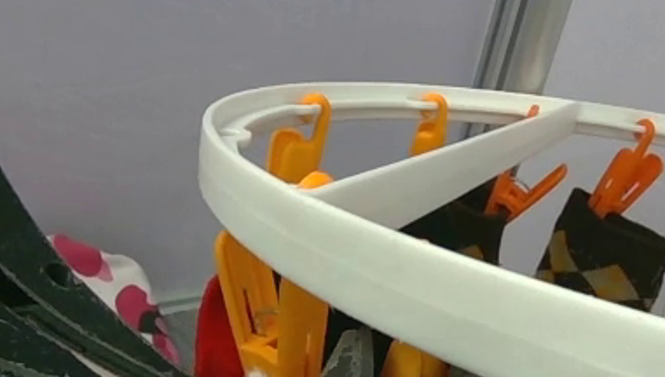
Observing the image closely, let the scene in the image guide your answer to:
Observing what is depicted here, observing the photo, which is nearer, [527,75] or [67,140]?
[527,75]

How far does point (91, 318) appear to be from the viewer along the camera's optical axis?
188 mm

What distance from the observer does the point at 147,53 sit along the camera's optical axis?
696mm

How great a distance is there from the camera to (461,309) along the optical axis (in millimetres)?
112

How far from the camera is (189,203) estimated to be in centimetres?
79.7

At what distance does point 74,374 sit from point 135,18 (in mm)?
544

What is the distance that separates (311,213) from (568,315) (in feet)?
0.175

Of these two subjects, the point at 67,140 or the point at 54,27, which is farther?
the point at 67,140

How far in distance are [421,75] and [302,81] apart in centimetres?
13.2

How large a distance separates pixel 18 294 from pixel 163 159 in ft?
1.919

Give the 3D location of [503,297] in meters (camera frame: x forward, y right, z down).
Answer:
(0.108, 0.025, 0.016)

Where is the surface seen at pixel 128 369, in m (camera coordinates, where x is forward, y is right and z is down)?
(0.180, -0.047, 0.043)

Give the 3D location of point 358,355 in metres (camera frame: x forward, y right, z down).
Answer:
(0.123, 0.005, 0.028)

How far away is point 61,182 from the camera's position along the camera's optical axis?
0.735 m

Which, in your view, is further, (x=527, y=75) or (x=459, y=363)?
(x=527, y=75)

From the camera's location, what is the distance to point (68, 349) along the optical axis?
0.574ft

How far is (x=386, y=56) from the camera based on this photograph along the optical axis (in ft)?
2.563

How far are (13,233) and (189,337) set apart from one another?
22.91 inches

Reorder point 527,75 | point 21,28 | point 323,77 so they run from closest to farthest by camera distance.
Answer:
point 527,75
point 21,28
point 323,77

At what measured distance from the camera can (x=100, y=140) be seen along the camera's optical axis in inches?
28.52

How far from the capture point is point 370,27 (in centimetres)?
75.6

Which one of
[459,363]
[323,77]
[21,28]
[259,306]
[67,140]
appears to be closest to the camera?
[459,363]

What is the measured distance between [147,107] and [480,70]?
349 mm
